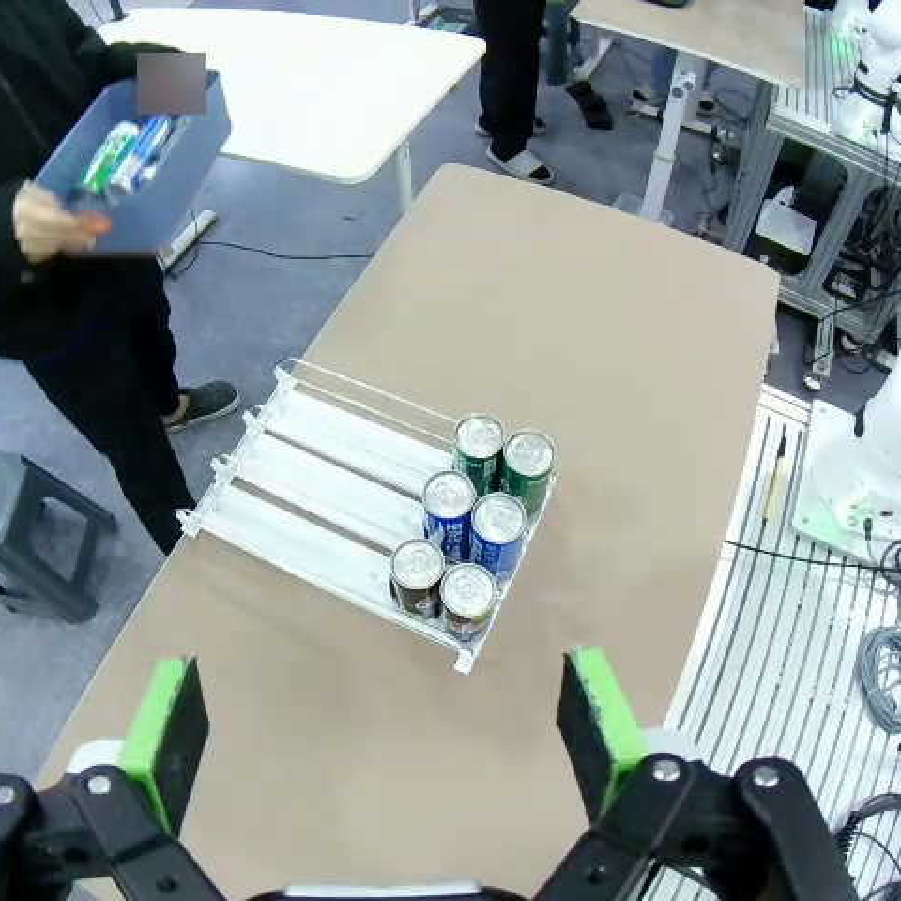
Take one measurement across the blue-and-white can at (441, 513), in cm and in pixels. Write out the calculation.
Actual size: about 4.3 cm
Edge pixels: (424, 512), (469, 517)
Size in the image = sqrt((469 - 424)^2 + (517 - 512)^2) = 45 px
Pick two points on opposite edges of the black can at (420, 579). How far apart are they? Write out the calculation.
Actual size: about 4.6 cm
Edge pixels: (391, 579), (440, 579)
Size in the image = 440 - 391 = 49 px
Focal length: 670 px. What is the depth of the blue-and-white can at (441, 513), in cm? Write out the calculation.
Distance from the camera = focal length * actual size / size in the image = 670 * 4.3 / 45 = 64.0 cm
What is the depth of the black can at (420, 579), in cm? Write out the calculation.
Distance from the camera = focal length * actual size / size in the image = 670 * 4.6 / 49 = 62.9 cm
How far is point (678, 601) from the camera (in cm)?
70.8
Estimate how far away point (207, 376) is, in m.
2.05
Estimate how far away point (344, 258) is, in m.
2.24
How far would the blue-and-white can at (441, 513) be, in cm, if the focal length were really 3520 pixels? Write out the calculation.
Distance from the camera = focal length * actual size / size in the image = 3520 * 4.3 / 45 = 336.4 cm
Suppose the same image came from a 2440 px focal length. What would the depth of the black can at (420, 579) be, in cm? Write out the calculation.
Distance from the camera = focal length * actual size / size in the image = 2440 * 4.6 / 49 = 229.1 cm
